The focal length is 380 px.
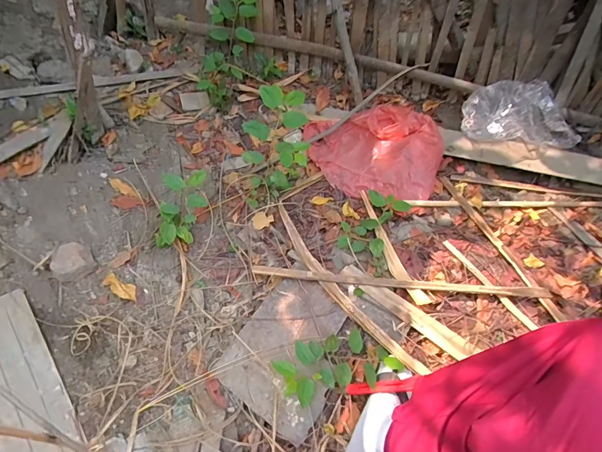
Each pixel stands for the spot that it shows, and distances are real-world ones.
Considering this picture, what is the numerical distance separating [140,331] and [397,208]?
2.141ft

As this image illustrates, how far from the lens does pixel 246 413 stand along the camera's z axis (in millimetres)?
693

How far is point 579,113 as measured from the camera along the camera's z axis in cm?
116.8

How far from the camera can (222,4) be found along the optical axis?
1.19 meters

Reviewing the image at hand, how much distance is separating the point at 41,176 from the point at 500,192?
1.22m

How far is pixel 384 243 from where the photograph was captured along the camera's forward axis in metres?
0.91

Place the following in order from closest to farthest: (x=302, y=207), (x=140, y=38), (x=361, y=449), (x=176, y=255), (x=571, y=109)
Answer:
(x=361, y=449)
(x=176, y=255)
(x=302, y=207)
(x=571, y=109)
(x=140, y=38)

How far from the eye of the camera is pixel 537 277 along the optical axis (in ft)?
3.10

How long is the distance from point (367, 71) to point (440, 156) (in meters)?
0.41

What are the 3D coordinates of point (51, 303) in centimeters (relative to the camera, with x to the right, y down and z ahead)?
(-49.5, 15.4, 75.4)

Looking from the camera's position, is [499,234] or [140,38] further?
[140,38]

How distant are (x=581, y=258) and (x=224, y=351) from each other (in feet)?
3.02

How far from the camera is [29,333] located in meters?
0.71

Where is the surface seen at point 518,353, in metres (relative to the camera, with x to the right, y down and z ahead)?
(0.285, 0.167, 0.499)

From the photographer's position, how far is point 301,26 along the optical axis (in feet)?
3.87

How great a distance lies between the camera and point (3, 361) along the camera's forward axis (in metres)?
0.68

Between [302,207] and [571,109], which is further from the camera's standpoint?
[571,109]

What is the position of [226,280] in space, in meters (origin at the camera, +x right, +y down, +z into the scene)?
(-0.168, 0.124, 0.859)

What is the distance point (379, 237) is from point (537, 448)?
1.949ft

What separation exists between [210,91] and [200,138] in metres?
0.17

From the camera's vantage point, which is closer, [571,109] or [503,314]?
[503,314]

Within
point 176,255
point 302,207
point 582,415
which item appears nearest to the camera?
point 582,415

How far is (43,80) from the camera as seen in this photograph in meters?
1.05
